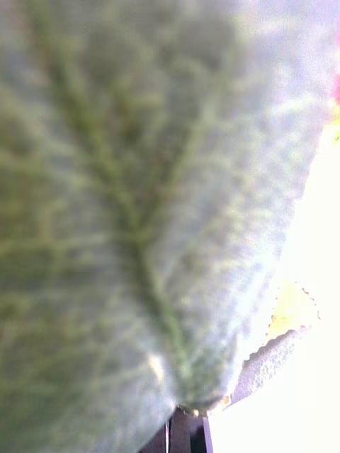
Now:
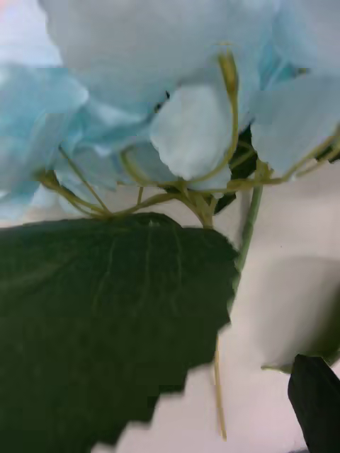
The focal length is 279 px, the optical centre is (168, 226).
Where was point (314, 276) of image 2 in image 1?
out of view
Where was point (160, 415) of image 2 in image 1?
out of view
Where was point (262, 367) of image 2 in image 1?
out of view
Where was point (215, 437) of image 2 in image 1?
out of view
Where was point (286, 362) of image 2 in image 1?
out of view
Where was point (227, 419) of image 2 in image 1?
out of view
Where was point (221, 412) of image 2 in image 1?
out of view
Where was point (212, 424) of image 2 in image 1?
out of view
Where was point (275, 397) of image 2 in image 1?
out of view
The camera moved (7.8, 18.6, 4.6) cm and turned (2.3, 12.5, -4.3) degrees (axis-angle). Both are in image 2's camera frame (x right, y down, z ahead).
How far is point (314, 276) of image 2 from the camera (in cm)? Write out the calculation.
In image 1: out of view, so can't triangulate
Depth by eye ≈ 20.7 cm
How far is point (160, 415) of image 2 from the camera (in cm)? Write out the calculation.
In image 1: out of view, so can't triangulate
Depth by eye ≈ 19.3 cm
